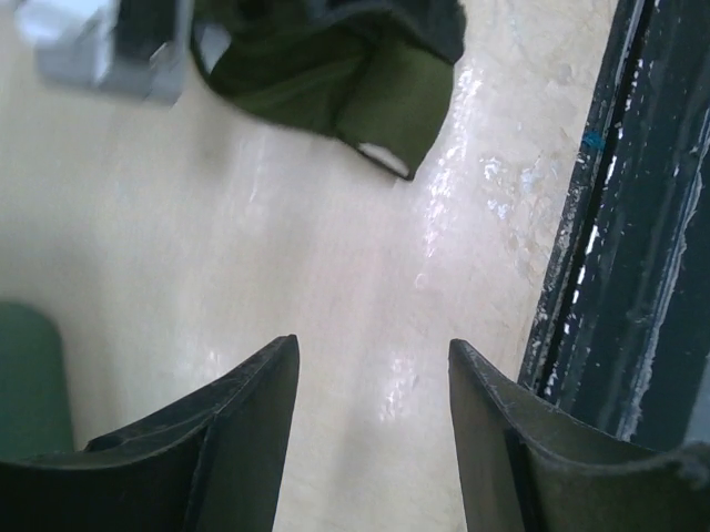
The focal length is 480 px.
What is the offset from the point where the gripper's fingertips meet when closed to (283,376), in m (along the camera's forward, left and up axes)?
(-0.020, 0.024, -0.004)

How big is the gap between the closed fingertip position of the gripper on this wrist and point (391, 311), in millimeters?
122

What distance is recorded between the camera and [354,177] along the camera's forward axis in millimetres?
262

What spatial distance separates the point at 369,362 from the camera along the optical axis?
0.880ft

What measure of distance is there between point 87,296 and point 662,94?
35.2 cm

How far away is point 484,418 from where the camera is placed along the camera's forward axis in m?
0.09

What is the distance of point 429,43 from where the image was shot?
8.66 inches

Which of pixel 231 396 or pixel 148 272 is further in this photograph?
pixel 148 272

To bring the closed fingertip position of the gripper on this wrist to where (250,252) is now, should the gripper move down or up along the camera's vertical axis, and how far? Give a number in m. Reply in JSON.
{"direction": "up", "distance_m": 0.032}

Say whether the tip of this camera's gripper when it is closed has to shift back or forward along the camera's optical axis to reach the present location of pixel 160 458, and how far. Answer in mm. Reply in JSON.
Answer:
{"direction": "back", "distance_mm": 83}

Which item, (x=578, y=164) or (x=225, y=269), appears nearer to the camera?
(x=225, y=269)

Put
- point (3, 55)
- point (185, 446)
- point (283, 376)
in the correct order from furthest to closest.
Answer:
1. point (3, 55)
2. point (283, 376)
3. point (185, 446)

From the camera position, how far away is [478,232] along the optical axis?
10.86 inches

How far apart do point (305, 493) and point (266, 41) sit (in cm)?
23.5

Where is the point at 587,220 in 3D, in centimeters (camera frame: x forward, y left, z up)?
(28.8, -14.5, 2.9)

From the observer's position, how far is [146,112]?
242 millimetres

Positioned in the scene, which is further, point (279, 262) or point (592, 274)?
point (592, 274)

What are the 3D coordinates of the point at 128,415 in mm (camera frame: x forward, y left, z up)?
(248, 113, -75)

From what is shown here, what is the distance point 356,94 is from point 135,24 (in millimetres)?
128

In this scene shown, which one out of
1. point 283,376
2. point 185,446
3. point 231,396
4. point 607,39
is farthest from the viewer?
point 607,39

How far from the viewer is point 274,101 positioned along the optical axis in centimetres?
23.9

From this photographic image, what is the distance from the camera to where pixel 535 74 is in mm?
277

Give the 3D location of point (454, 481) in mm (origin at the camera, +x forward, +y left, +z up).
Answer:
(281, -60, -129)

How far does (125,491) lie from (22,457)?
0.17m

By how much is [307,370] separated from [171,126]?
0.468 ft

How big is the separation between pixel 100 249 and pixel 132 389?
0.07m

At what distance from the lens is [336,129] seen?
0.801 feet
